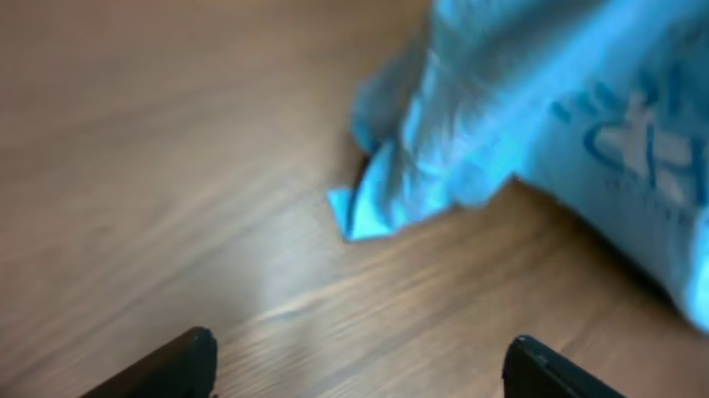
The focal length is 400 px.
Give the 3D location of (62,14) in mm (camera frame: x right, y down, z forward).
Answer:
(-257, -163, 362)

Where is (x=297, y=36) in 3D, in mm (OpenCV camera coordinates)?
(-57, -164, 412)

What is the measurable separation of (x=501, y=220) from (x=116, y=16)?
1.369 feet

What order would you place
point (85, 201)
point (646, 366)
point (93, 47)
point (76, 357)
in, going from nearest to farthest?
point (76, 357) < point (85, 201) < point (93, 47) < point (646, 366)

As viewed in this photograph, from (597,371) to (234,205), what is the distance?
15.57 inches

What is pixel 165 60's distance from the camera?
14.70 inches

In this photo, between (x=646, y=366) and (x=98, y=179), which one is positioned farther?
(x=646, y=366)

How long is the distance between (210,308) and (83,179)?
147 mm

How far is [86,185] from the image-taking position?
33.1 cm

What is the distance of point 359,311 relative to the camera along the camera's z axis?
0.357m

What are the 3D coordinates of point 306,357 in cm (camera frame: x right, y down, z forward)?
(-4.0, 13.4, 33.7)

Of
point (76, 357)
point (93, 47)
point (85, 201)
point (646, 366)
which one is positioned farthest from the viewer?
point (646, 366)

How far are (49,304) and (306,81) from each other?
11.19 inches

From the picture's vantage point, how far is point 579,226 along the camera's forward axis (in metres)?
0.438

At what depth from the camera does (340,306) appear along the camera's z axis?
0.355 metres

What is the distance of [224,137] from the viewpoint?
0.368 metres

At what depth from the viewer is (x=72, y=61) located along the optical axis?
0.353m

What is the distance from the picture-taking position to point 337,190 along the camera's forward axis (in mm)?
381

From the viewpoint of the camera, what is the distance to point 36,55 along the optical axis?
1.140ft

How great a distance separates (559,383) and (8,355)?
0.368 m

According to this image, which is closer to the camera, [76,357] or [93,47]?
[76,357]

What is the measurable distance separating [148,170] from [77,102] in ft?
0.273

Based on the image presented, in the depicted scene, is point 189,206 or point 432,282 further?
point 432,282
